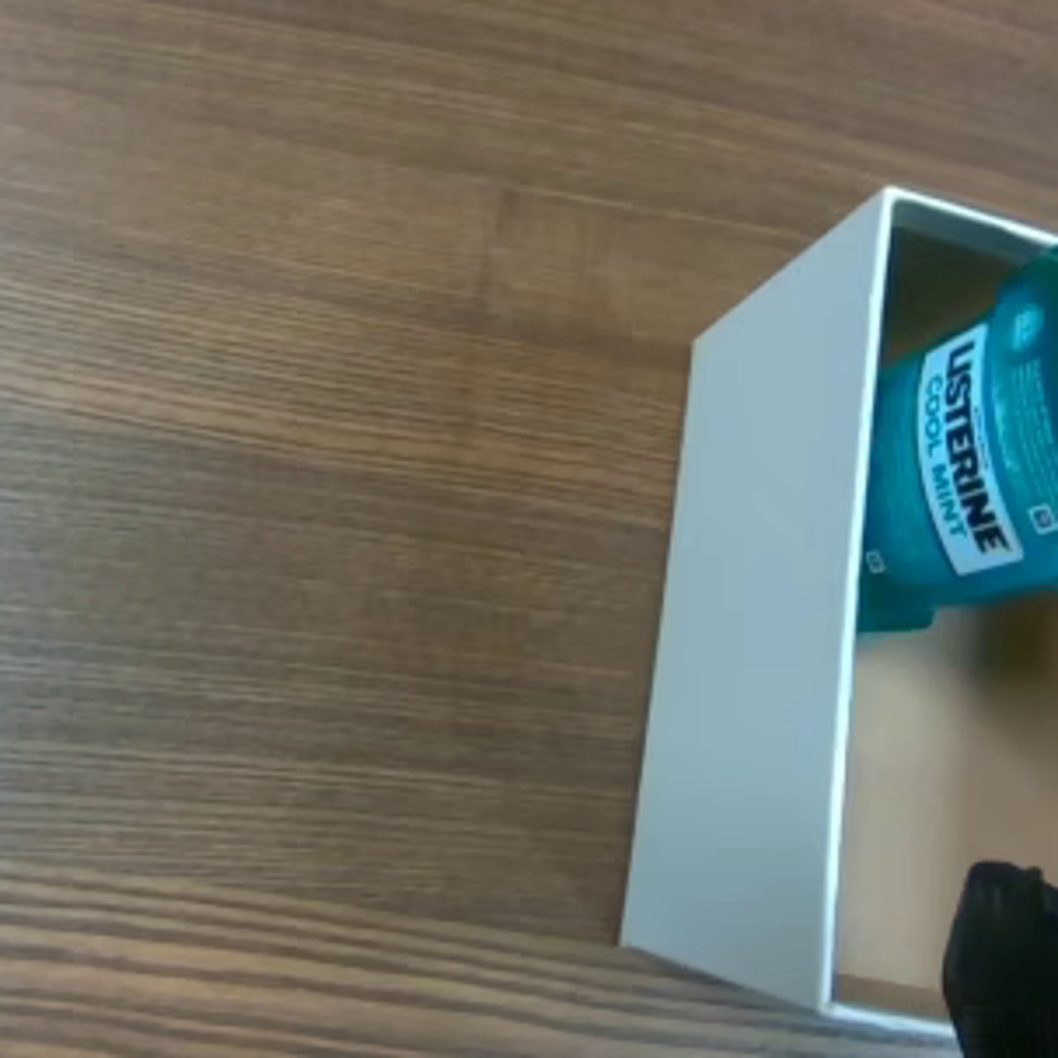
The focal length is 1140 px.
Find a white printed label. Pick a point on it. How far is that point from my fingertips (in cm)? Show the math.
Where the fingertips would meet: at (398, 917), depth ≈ 9.5 cm
White printed label: at (972, 518), depth ≈ 25.2 cm
Ahead = object depth - fingertip depth = 25.2 - 9.5 = 15.7 cm
Right of the fingertips ≈ 12.7 cm
Down from the fingertips ≈ -3.3 cm
Straight-line distance = √(ahead² + right² + down²) = √(15.7² + 12.7² + (-3.3)²) = 20.5 cm
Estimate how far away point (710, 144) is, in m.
0.38
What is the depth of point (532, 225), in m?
0.36
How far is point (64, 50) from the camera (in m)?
0.34
